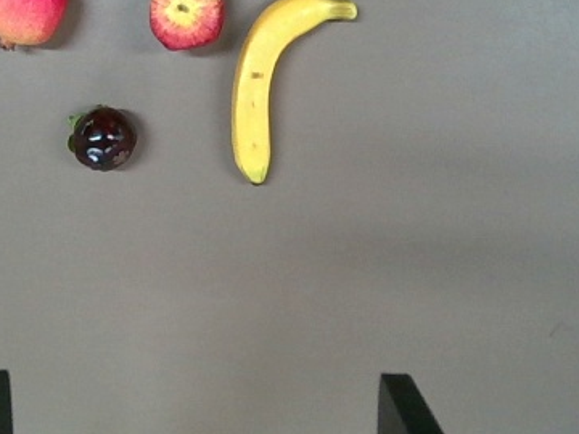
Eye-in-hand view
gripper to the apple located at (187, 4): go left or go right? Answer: Left!
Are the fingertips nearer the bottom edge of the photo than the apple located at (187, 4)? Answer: Yes.
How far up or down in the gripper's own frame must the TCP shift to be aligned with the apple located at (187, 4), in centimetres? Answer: 17.3 cm up.
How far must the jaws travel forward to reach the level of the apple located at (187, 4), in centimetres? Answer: Approx. 38.9 cm.
